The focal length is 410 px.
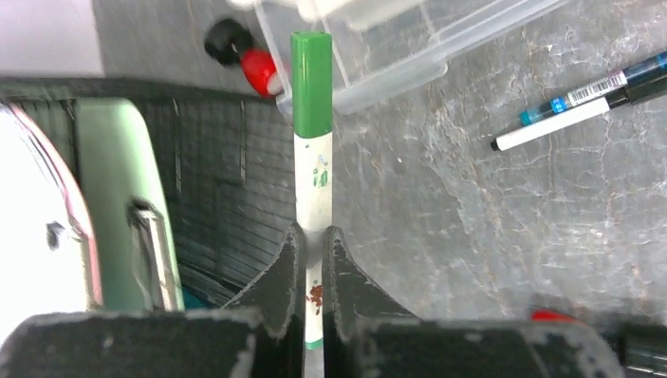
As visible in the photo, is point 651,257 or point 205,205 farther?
point 205,205

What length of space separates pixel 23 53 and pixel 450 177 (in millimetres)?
492

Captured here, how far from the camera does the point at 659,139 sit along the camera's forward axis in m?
0.245

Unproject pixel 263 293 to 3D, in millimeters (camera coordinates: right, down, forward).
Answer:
(-15, 22, 84)

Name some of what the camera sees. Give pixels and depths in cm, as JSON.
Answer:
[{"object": "pen", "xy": [599, 103], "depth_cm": 24.9}, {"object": "green-capped marker", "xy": [312, 142], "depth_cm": 11.8}]

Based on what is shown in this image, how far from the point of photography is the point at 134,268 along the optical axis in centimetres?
25.3

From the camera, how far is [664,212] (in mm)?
251

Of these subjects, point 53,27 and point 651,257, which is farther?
point 53,27

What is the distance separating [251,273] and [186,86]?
214 millimetres

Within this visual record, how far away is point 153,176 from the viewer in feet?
0.748

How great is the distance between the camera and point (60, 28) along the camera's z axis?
1.591 feet

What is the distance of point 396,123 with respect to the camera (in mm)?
327

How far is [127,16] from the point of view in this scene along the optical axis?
1.524 ft

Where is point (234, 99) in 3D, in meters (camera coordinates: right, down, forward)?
(-0.099, -0.090, 0.405)

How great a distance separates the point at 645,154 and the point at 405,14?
0.181 m

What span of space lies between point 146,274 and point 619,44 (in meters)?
0.318

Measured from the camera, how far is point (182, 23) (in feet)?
1.384

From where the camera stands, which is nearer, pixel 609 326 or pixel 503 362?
pixel 503 362
